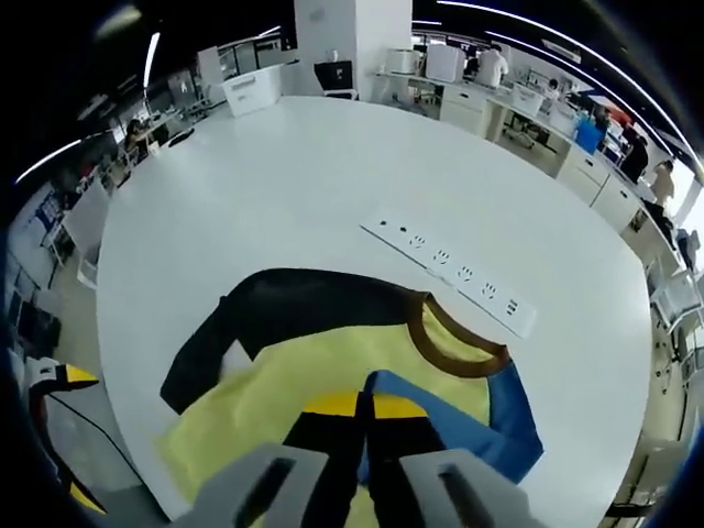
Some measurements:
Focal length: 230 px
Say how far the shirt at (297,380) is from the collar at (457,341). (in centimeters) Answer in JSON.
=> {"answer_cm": 18.7}
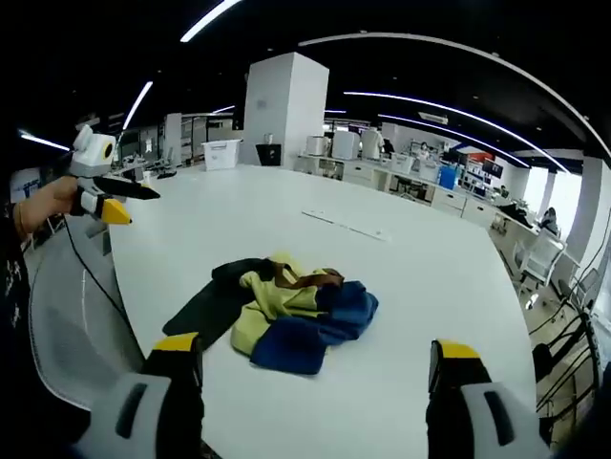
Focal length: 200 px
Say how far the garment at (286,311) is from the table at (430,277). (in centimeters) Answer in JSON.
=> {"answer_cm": 32.8}
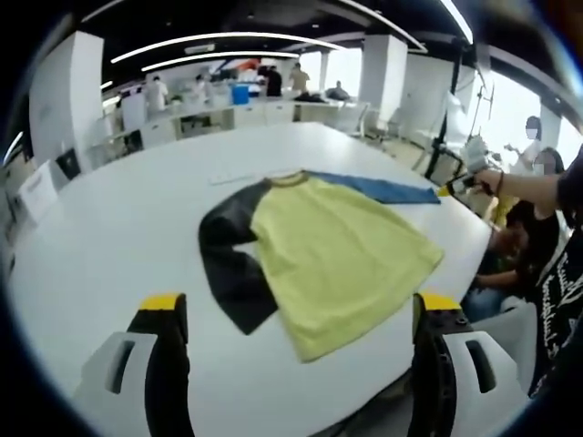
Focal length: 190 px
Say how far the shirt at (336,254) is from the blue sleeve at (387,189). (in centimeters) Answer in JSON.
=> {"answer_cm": 31.3}
